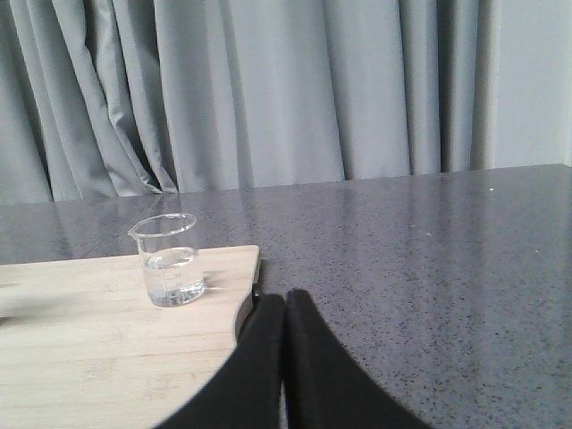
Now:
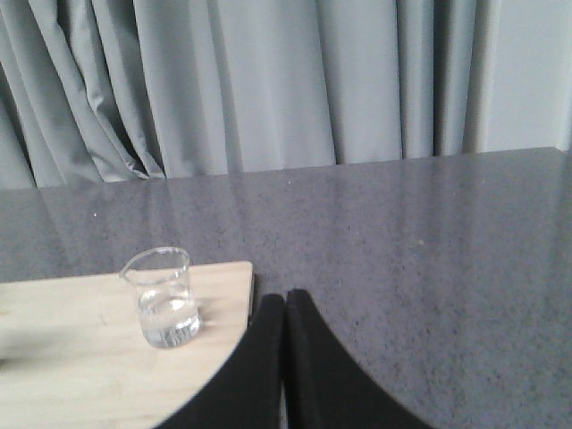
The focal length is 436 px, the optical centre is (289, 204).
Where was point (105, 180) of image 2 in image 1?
[120, 194]
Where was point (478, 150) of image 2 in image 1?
[486, 167]
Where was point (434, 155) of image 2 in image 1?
[442, 171]
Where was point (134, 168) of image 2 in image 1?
[148, 182]
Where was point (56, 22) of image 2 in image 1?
[84, 44]
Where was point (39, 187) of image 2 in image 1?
[56, 200]
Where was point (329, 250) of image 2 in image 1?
[336, 241]
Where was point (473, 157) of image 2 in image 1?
[481, 172]
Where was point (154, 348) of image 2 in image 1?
[158, 306]
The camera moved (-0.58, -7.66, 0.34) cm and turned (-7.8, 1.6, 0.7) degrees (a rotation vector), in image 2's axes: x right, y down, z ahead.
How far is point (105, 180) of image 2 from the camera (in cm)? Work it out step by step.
Match in image 1: (120, 194)
Lens distortion: small
With the camera's turn undone = (120, 194) rotated by (7.8, -1.6, -0.7) degrees = (103, 136)
Parallax in y = 136 − 180 = -44 px
Pixels from centre = 136 − 204 = -68 px
Depth = (focal length × move down − pixels from centre × move ahead) / parallax = (436 × (-7.66) − (-68) × 0.34) / (-44) = (-3339.76 − (-23.12)) / (-44) = -3316.64 / (-44) = 75.4 cm
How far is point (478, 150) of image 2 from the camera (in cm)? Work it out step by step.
Match in image 1: (486, 167)
Lens distortion: small
With the camera's turn undone = (486, 167) rotated by (7.8, -1.6, -0.7) degrees = (475, 105)
Parallax in y = 105 − 150 = -45 px
Pixels from centre = 105 − 204 = -99 px
Depth = (focal length × move down − pixels from centre × move ahead) / parallax = (436 × (-7.66) − (-99) × 0.34) / (-45) = (-3339.76 − (-33.66)) / (-45) = -3306.1 / (-45) = 73.5 cm
